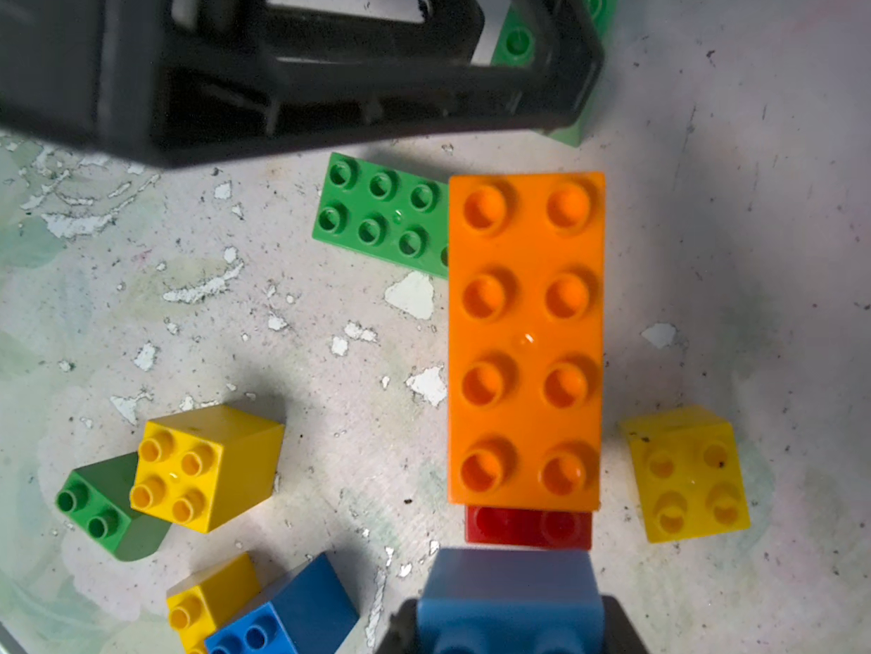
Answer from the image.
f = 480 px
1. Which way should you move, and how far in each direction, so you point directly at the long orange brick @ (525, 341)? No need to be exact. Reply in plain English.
The lateral and vertical move bringing the gripper in line with the long orange brick @ (525, 341) is 5 millimeters to the right and 47 millimeters up.
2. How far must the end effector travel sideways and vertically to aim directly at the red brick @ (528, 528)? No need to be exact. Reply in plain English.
Pointing the fingers straight at the red brick @ (528, 528) calls for a shift of 6 millimeters to the right and 6 millimeters up.
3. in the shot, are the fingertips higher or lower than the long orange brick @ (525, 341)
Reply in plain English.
In the shot, the fingertips appear lower than the long orange brick @ (525, 341).
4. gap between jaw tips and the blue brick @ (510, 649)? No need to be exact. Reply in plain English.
Measured from the fingertips, the blue brick @ (510, 649) is 17 millimeters away.
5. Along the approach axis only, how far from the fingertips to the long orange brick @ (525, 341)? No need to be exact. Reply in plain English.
Along the gripper's pointing direction, the long orange brick @ (525, 341) lies ahead of the fingertips by 22 millimeters.
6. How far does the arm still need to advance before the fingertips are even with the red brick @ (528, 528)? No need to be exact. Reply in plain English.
Ignoring sideways offset, the red brick @ (528, 528) is ahead of the fingertips along the gripper's pointing direction by 16 millimeters.
